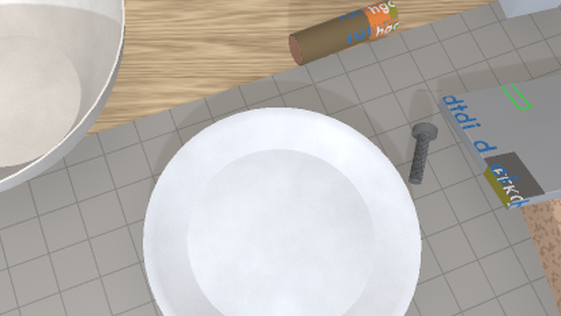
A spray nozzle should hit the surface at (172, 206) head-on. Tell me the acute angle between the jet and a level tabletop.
~67°
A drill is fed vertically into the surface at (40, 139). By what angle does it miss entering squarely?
~0°
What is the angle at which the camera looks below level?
~70°
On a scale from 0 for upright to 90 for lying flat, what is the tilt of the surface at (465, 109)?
~68°
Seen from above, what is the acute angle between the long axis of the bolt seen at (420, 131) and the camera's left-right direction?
~75°
